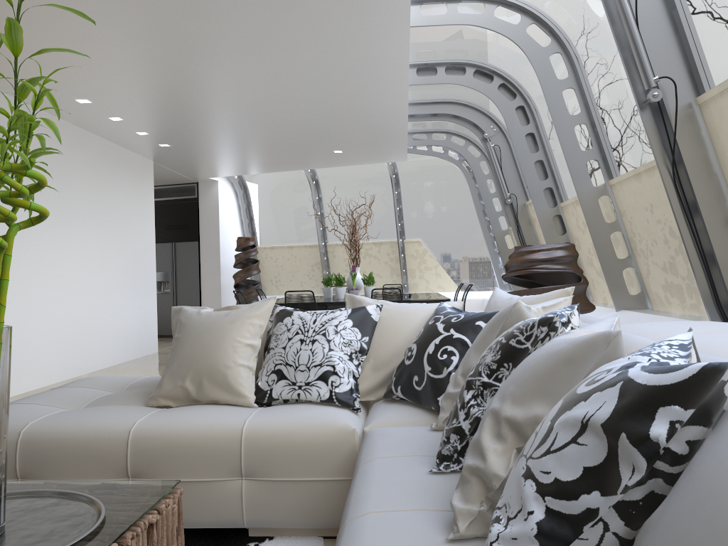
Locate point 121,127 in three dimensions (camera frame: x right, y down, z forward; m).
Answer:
(-2.88, -1.73, 7.48)

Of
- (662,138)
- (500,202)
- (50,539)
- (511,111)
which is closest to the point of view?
(50,539)

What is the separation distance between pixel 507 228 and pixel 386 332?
694 centimetres

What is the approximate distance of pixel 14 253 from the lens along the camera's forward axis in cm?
611

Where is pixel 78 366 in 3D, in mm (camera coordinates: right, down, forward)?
(-3279, 1074, 7243)

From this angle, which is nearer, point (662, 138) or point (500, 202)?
point (662, 138)

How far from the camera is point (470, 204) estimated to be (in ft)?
37.0

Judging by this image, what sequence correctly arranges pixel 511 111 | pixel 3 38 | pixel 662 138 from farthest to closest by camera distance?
pixel 511 111 → pixel 662 138 → pixel 3 38

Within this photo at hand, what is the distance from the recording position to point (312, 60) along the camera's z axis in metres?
5.37

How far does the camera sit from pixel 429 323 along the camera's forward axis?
2790mm

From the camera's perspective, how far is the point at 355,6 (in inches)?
170

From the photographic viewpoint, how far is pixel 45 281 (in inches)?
261

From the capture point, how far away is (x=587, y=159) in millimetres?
4930

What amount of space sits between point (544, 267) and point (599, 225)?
1100 mm

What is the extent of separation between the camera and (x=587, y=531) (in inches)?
33.7

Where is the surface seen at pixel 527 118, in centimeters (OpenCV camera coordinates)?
(170, -161, 656)

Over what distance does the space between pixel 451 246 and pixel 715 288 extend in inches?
325

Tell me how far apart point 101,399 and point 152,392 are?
0.24 metres

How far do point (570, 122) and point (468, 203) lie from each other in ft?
20.8

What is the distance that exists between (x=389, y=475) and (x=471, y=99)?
6.68 metres

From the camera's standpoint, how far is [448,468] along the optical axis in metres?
1.75

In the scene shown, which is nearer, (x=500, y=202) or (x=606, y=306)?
(x=606, y=306)

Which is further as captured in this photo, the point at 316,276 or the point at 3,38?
the point at 316,276
